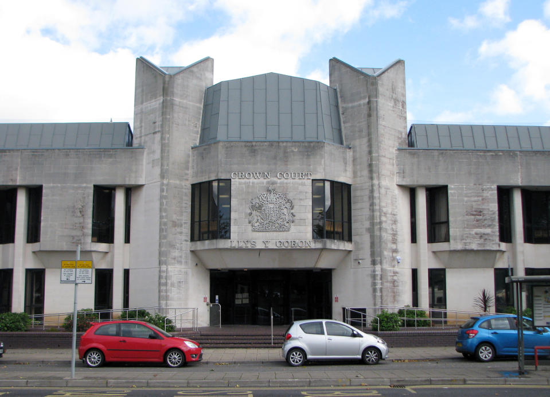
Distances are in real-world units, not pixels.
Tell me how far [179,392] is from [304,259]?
44.4 ft

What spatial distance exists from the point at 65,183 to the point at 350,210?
44.7 ft

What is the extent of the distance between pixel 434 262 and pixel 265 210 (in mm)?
8770

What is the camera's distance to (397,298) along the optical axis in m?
26.5

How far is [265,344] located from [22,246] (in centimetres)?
1319

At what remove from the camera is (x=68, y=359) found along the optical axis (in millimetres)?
19891

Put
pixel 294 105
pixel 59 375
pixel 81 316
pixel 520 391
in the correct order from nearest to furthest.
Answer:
pixel 520 391, pixel 59 375, pixel 81 316, pixel 294 105

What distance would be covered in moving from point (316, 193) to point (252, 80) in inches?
285

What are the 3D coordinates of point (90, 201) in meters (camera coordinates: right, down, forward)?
(-8.77, 0.12, 27.42)

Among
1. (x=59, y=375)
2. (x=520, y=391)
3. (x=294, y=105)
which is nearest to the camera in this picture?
(x=520, y=391)

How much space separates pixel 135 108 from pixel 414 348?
17.3m

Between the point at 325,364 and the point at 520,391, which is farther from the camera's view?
the point at 325,364

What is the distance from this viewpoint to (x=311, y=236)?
25703 millimetres

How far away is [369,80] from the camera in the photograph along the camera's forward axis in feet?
90.6

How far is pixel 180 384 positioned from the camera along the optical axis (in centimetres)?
1445

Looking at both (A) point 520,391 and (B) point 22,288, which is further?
(B) point 22,288

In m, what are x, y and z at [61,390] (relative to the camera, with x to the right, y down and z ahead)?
(-5.16, 4.64, 13.89)

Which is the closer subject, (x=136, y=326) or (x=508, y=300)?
(x=136, y=326)

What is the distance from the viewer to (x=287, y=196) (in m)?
26.0

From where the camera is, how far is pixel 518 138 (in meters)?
31.1

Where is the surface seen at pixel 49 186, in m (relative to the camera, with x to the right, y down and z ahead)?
(-10.77, -0.59, 27.50)

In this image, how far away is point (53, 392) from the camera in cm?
1362

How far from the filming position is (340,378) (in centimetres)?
1476
